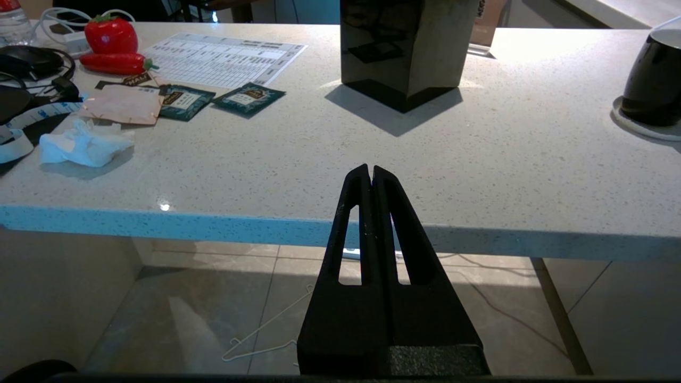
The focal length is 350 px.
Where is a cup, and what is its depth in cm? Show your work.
Location: (654, 80)
Endpoints: (650, 32), (650, 125)
Span in the image = 125 - 32 = 93 px
Physical span ≈ 11.2 cm
Distance from the camera = focal length * physical span / span in the image = 350 * 11.2 / 93 = 42.2 cm
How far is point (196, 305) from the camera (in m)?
1.313
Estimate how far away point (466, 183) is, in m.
0.365
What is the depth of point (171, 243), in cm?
151.2
